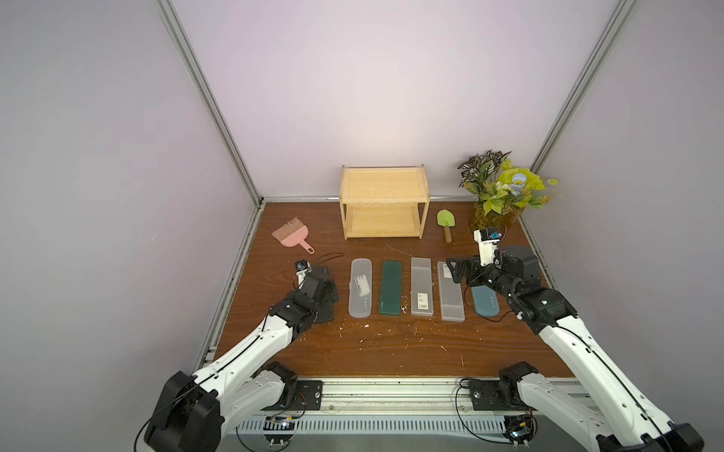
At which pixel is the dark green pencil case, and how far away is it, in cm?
(390, 300), 90.4 cm
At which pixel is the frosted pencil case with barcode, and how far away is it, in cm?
(421, 267), 98.8 cm
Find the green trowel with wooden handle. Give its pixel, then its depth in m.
(445, 219), 1.157 m
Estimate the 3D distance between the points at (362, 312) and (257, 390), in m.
0.388
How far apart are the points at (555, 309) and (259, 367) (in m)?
0.564
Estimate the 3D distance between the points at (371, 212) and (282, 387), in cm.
71.0
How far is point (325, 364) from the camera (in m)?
0.811
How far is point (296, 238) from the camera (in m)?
1.100
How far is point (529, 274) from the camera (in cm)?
54.3
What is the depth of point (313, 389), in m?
0.758
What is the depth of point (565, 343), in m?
0.468
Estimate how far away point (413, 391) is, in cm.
76.3
